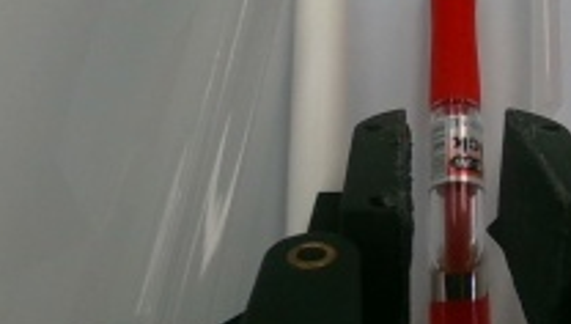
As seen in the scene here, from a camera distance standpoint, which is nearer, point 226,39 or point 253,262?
point 253,262

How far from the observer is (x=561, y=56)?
141 mm

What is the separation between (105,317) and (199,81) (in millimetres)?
57

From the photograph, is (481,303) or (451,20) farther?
(451,20)

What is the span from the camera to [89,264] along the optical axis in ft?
0.464

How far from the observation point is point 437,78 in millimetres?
131

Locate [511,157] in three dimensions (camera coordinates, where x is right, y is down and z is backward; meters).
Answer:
(0.035, -0.001, -0.089)

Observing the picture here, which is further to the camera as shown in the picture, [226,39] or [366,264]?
[226,39]

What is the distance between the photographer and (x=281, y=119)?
0.148 metres

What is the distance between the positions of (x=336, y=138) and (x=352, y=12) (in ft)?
0.138

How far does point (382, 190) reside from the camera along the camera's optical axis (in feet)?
0.256

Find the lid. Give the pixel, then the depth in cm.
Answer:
(97, 39), 12.1 cm

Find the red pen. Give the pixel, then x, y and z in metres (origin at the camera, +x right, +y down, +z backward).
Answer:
(454, 39), at (0.040, -0.029, -0.134)

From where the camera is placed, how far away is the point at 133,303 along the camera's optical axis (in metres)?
0.138

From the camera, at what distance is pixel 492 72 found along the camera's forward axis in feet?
0.467

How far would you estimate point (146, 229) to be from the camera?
14.3 cm

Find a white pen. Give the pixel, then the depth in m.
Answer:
(319, 67), 0.139 m

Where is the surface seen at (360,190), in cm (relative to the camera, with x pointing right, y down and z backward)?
(1.0, 0.4, -7.9)

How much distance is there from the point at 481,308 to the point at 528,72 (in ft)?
0.208

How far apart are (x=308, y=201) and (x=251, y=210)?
18mm
